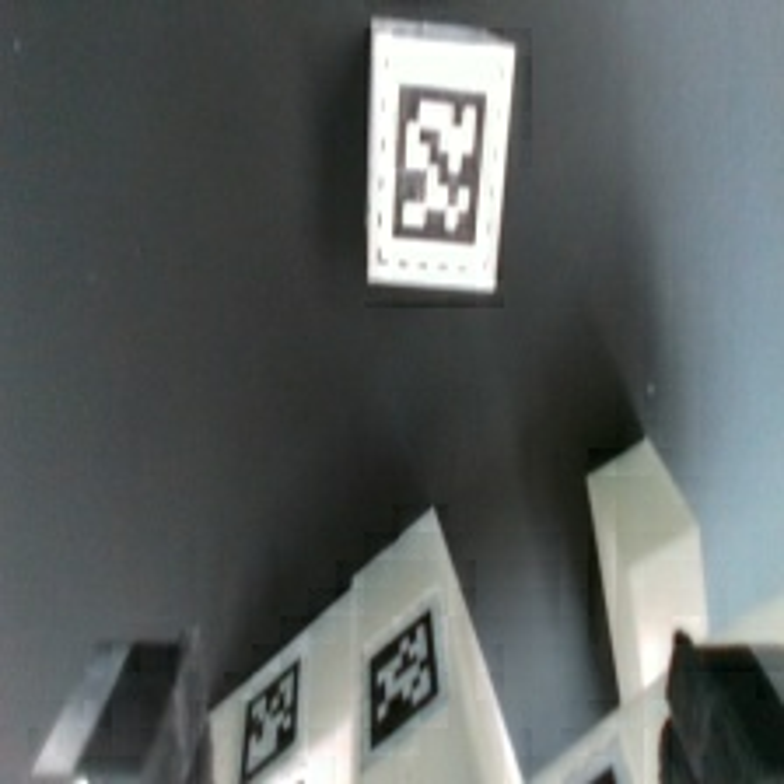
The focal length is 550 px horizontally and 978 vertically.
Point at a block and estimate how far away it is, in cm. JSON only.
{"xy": [439, 92], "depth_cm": 12.4}
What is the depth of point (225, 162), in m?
0.153
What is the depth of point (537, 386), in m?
0.175
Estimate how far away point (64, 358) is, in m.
0.161
